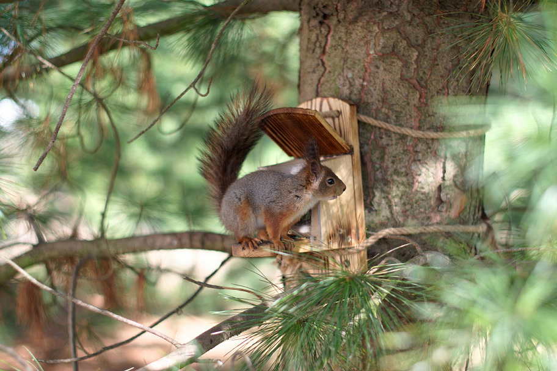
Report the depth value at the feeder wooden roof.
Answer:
102.0 cm
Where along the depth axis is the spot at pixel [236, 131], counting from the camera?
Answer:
105.7 cm
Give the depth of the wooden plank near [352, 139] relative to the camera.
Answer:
101.0 cm
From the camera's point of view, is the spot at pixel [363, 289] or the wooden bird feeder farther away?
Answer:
the wooden bird feeder
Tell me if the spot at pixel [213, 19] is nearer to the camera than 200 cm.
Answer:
yes
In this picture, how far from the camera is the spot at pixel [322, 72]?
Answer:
107.6 cm
